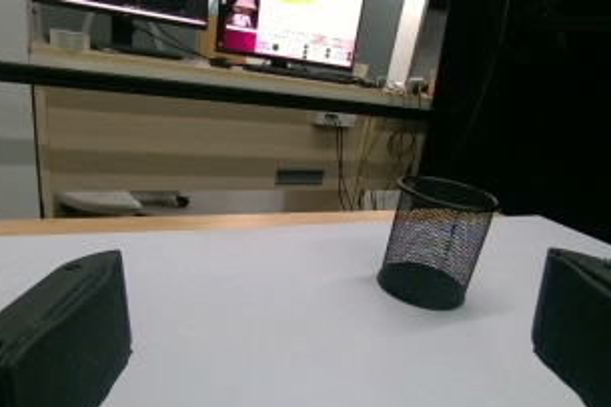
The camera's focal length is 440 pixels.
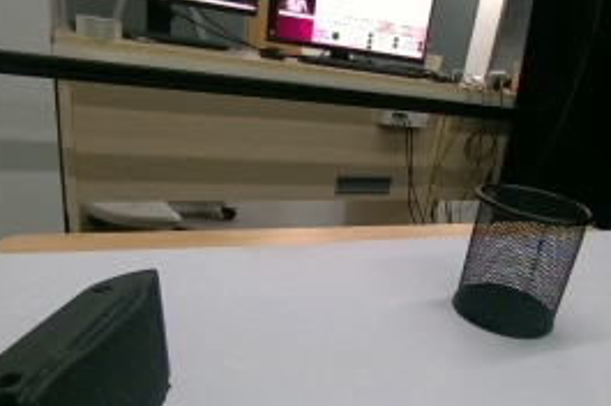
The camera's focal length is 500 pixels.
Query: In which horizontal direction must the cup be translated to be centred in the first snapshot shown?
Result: left
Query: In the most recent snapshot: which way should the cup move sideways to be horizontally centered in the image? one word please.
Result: left
